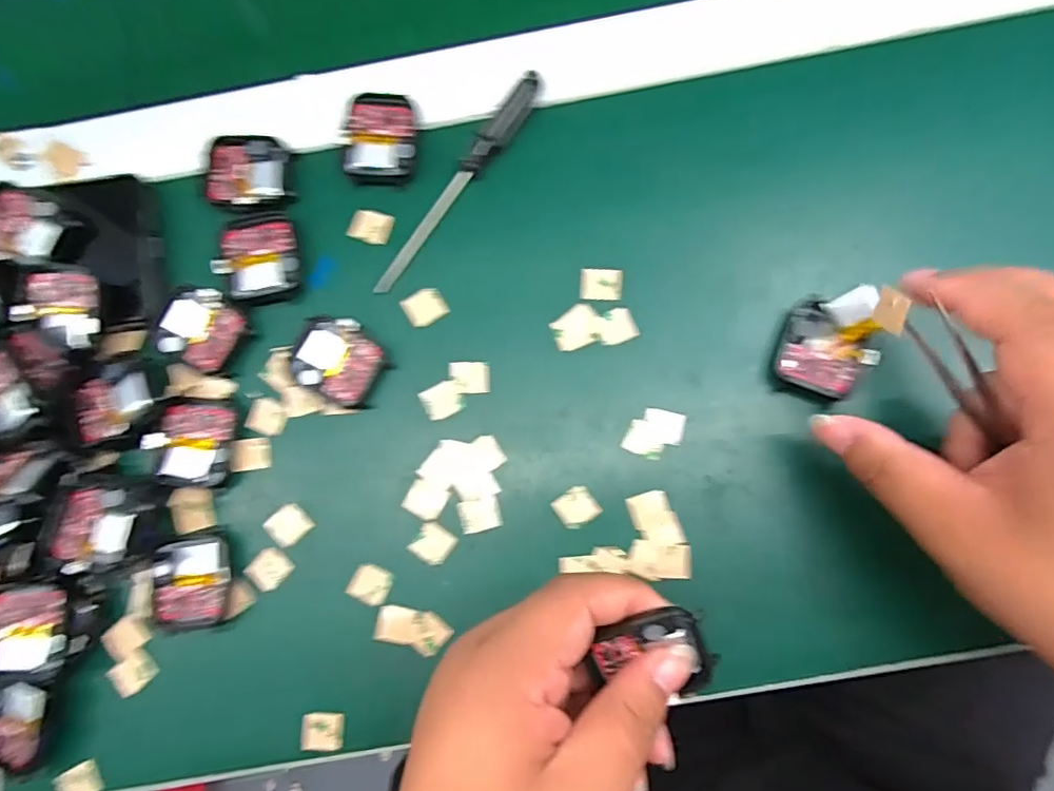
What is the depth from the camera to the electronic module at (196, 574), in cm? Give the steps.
Edges: (191, 535), (191, 629)
Real size across the view ≈ 4.4 cm
Size in pixels = 629 − 535 = 94 px
Focal length ≈ 590 px
Distance = focal length × real size / size in pixels = 590 × 4.4 / 94 = 27.6 cm
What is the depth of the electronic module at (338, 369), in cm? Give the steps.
Edges: (299, 337), (377, 381)
Real size across the view ≈ 4.3 cm
Size in pixels = √((377 − 299)² + (381 − 337)²) = 90 px
Distance = focal length × real size / size in pixels = 590 × 4.3 / 90 = 28.2 cm
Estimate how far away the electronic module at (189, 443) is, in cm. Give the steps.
Edges: (141, 440), (236, 440)
Real size across the view ≈ 4.6 cm
Size in pixels = 236 − 141 = 95 px
Distance = focal length × real size / size in pixels = 590 × 4.6 / 95 = 28.6 cm
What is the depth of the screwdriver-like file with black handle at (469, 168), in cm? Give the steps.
Edges: (540, 78), (373, 290)
Real size across the view ≈ 13.4 cm
Size in pixels = √((540 − 373)² + (290 − 78)²) = 270 px
Distance = focal length × real size / size in pixels = 590 × 13.4 / 270 = 29.3 cm
